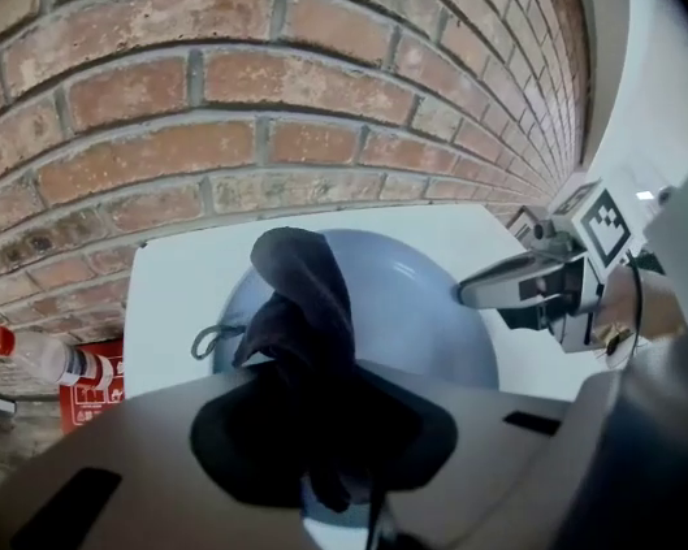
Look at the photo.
Operator: Check: the point at (282, 345) nearer than 200 mm to camera?
Robot: Yes
Operator: Next: the point at (258, 234) or the point at (359, 324), which is closer to the camera?
Robot: I'd say the point at (359, 324).
Operator: What distance is the point at (141, 295) from the camera at?
Robot: Maybe 133 mm.
Operator: How far into the scene is the point at (368, 87), counting from the camera?
Robot: Looks like 161 mm.
Operator: How far is the point at (384, 285) from me, looking through this camera?
Robot: Somewhere near 217 mm.
